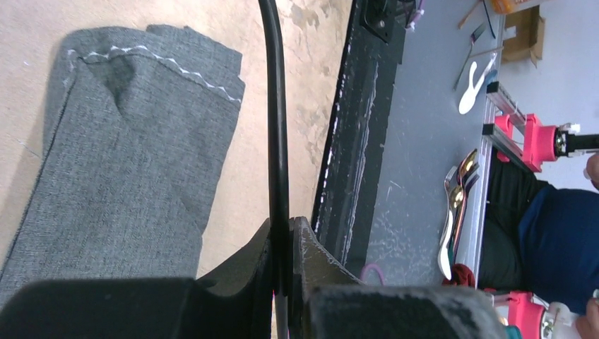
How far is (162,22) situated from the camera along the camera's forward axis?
0.27 meters

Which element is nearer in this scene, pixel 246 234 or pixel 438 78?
pixel 246 234

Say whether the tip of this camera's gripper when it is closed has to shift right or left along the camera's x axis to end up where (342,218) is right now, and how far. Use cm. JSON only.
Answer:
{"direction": "right", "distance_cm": 6.1}

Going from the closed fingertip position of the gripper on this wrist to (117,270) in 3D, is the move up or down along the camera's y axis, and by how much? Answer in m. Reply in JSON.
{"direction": "down", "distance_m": 0.048}

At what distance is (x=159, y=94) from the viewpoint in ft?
0.79

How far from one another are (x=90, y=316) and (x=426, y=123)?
604 mm

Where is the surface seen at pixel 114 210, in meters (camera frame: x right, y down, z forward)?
(-0.138, 0.027, 0.218)

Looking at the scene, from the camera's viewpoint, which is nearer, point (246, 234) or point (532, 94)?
point (246, 234)

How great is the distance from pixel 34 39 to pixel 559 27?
3038 millimetres

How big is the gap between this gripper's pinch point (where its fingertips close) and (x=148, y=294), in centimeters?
11.5

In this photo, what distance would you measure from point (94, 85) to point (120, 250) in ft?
0.39

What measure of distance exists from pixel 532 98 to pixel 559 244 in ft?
6.04

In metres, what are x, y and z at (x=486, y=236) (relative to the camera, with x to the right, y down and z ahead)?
(0.489, 0.173, 0.808)

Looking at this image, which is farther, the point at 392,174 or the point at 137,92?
the point at 392,174

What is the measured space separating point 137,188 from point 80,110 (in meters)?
0.06

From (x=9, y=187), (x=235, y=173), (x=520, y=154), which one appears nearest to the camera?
(x=9, y=187)

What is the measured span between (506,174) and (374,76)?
2.293ft

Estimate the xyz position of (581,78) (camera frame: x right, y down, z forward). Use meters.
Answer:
(1.901, -0.647, 2.058)

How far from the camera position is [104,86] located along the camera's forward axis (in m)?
0.22

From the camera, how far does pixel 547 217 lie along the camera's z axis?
2.973 ft

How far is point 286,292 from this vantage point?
0.11 meters

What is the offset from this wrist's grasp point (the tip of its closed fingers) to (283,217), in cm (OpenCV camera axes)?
(0.0, -0.8, -3.4)

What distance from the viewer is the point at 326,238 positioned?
403 millimetres

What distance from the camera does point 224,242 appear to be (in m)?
0.31

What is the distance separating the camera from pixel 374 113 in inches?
18.05

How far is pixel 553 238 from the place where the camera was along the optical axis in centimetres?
87.0

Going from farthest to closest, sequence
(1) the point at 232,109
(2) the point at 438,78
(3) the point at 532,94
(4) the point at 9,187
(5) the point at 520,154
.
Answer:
(3) the point at 532,94 → (5) the point at 520,154 → (2) the point at 438,78 → (1) the point at 232,109 → (4) the point at 9,187
